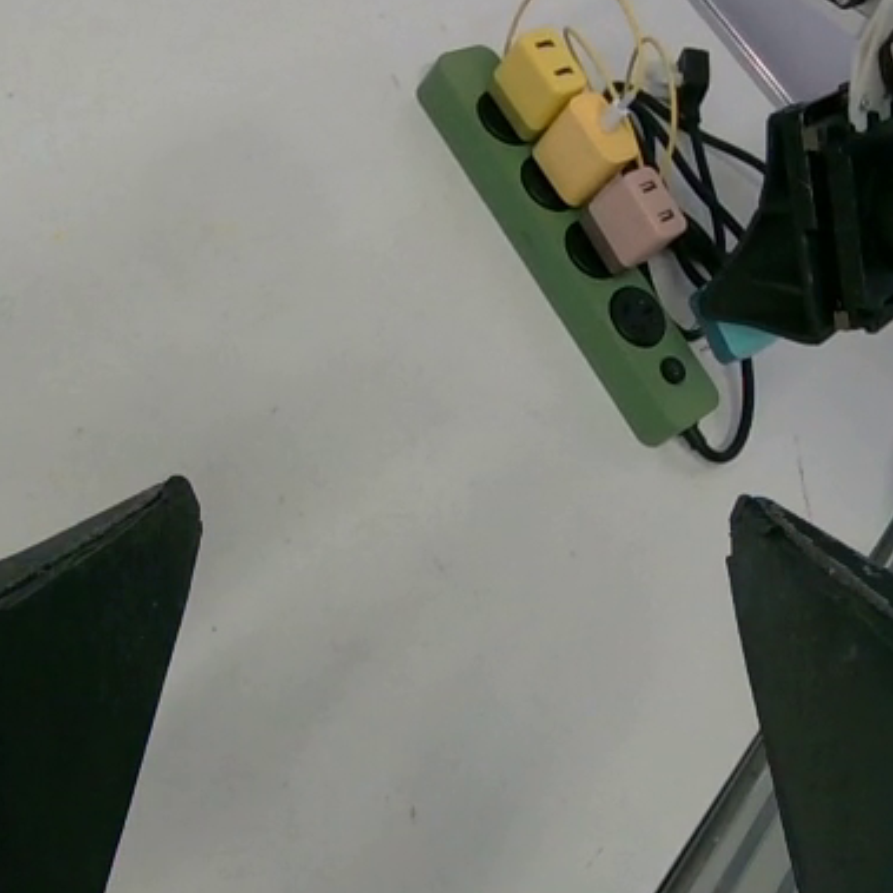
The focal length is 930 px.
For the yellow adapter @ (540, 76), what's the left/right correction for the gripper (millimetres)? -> right by 23
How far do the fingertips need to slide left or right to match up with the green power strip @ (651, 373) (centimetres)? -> right by 8.5
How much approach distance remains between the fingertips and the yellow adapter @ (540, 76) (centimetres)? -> 35.5
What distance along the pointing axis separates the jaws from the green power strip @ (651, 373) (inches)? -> 9.9
